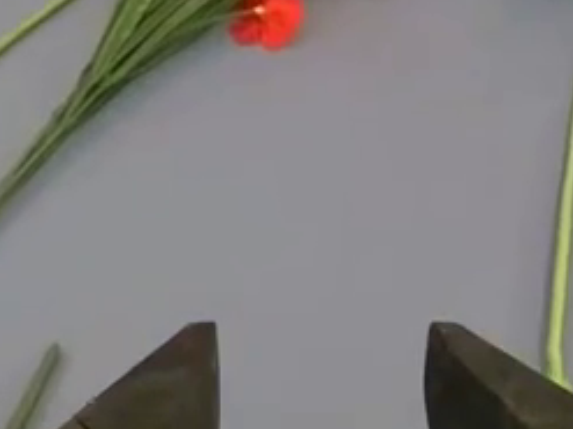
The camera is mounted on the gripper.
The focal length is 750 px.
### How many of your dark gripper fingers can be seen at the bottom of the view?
Two fingers

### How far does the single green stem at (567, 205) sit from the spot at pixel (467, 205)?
4.2 centimetres.

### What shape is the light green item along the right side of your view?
It is long and thin, like a slender rod.

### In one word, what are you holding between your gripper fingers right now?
Nothing

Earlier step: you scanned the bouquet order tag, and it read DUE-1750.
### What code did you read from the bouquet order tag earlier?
The bouquet order tag read DUE-1750.

